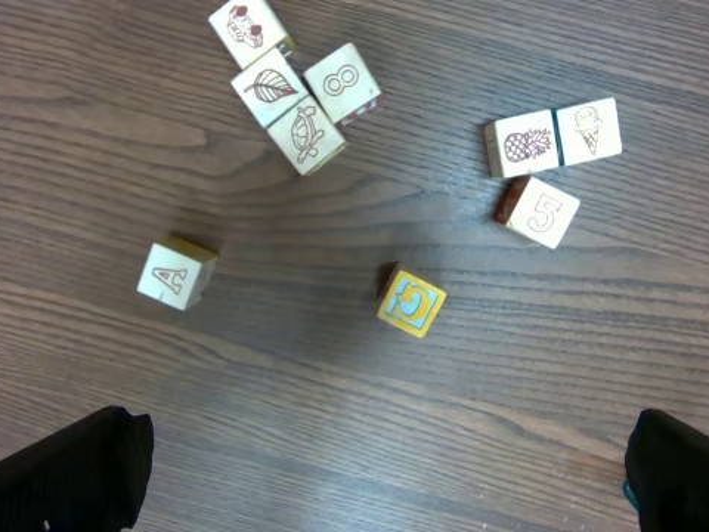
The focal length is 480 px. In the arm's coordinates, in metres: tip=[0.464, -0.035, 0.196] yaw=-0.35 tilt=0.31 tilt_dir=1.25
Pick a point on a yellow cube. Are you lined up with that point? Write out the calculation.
Yellow cube: pixel (414, 297)
Spot straight below the gripper: (372, 273)
Error right in the image ~ 0.023 m
Error up in the image ~ -0.008 m
Image right, in the arm's axes = (cos(yaw), sin(yaw)) = (cos(-0.35), sin(-0.35)) = (0.939, -0.343)
Image up, in the arm's axes = (-sin(yaw), cos(yaw)) = (0.343, 0.939)
Move = error right * image right + error up * image up = 0.023 * (0.939, -0.343) + (-0.008) * (0.343, 0.939) = (0.019, -0.015) m
Target = tip + move = (0.464, -0.035) + (0.019, -0.015) = (0.483, -0.050) m
Length of the move = sqrt(0.019**2 + (-0.015)**2) = 0.024 m
Lined up (within 0.02 m)? 0.024 >= 0.02, so no
